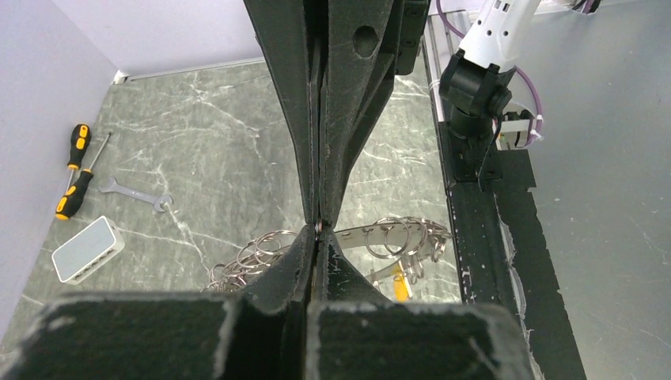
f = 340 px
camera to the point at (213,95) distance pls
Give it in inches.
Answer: Approx. 27.8in.
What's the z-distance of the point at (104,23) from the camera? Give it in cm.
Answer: Approx. 70.6cm.
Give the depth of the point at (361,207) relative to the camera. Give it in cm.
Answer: Approx. 53.1cm.
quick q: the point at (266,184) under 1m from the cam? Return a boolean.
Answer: True
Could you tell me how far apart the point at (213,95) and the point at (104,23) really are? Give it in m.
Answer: Approx. 0.275m.
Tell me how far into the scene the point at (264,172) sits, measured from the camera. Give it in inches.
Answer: Approx. 23.4in.
